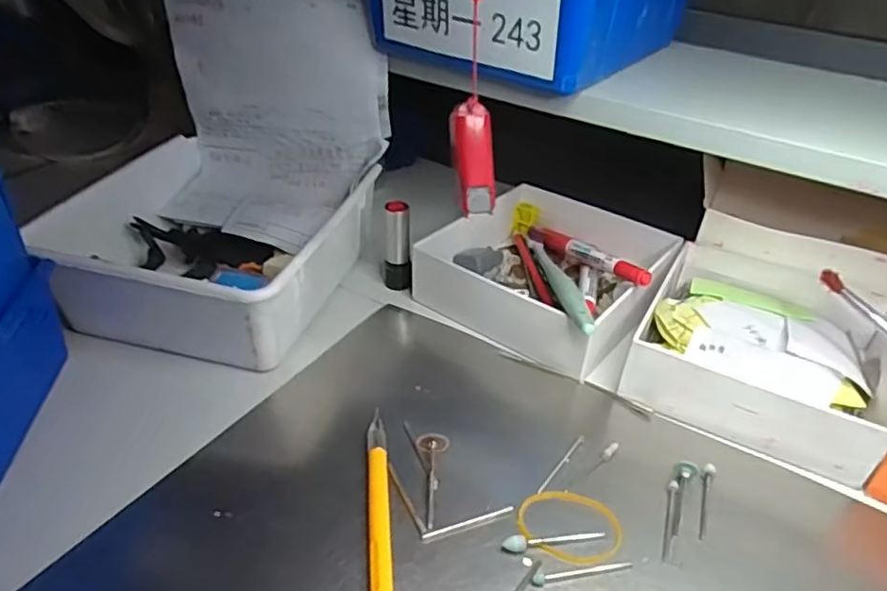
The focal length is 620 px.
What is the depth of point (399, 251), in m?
0.407
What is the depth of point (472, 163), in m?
0.266
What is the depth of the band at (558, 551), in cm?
28.4
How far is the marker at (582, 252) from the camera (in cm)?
41.5
